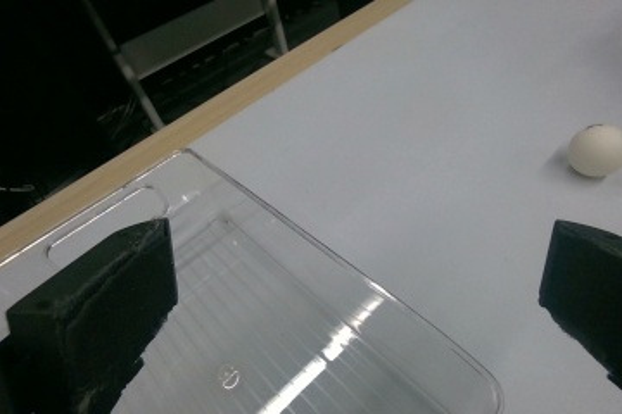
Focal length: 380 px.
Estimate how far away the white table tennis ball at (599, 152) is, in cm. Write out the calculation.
Real size ≈ 3.9 cm
Edges: (599, 125), (599, 176)
Size in pixels = 176 - 125 = 51 px
Depth = focal length · real size / size in pixels = 380 · 3.9 / 51 = 29.1 cm
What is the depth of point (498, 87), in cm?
39.8
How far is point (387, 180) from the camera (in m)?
0.335
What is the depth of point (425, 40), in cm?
48.8
